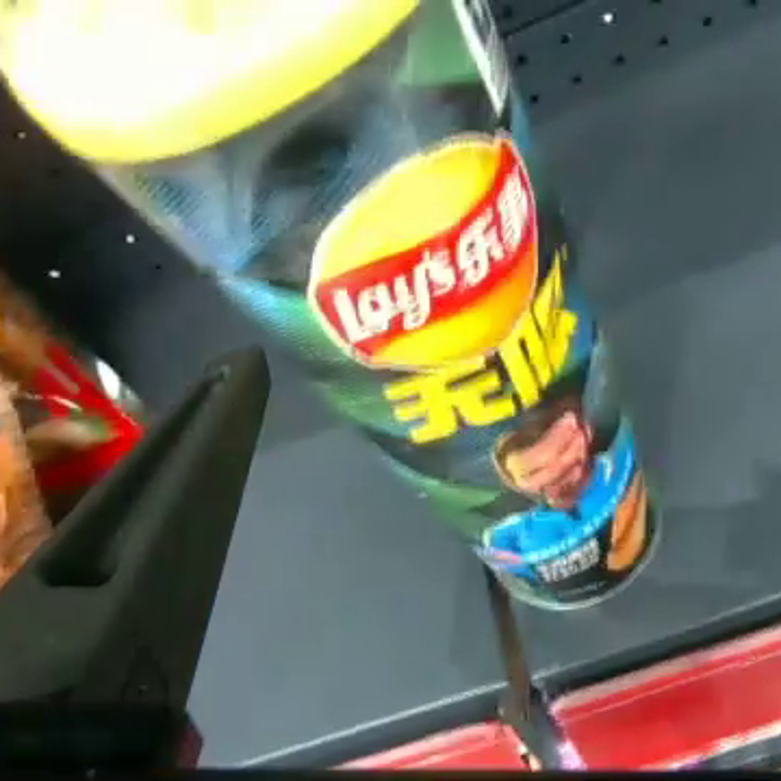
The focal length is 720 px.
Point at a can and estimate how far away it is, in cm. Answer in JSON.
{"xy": [304, 131], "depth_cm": 9.1}
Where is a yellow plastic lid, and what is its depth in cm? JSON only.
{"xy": [144, 77], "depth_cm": 8.5}
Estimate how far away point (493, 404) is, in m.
0.143
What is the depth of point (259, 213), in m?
0.099
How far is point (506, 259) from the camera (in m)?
0.121
